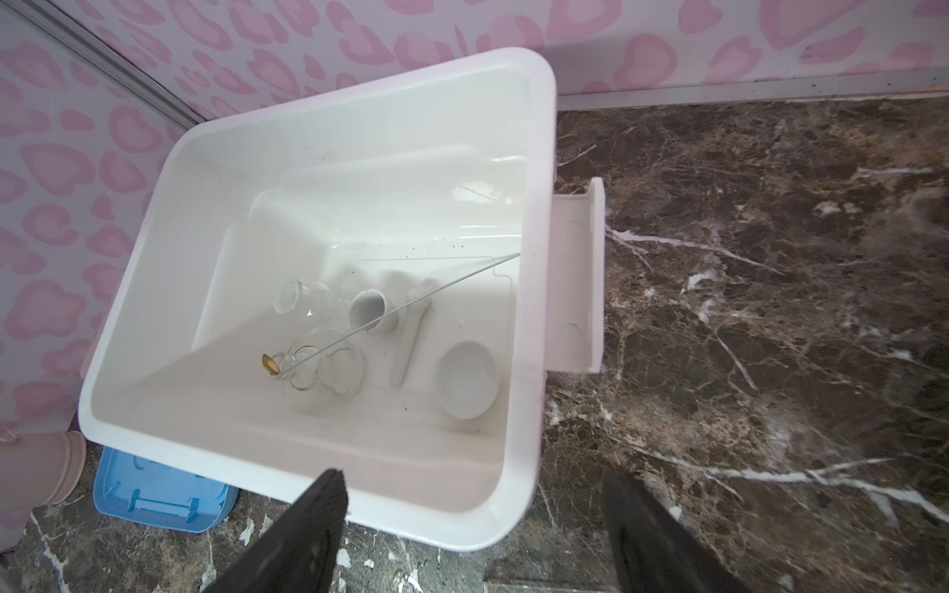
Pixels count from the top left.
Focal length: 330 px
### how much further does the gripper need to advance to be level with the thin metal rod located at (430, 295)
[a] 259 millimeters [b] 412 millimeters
a

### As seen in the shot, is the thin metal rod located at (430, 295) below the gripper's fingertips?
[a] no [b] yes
a

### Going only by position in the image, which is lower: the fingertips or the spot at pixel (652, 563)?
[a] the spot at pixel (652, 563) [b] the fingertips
a

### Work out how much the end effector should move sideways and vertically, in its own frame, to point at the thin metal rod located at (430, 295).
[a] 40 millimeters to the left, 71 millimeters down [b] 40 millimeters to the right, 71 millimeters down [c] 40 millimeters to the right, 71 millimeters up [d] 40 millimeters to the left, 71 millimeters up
a

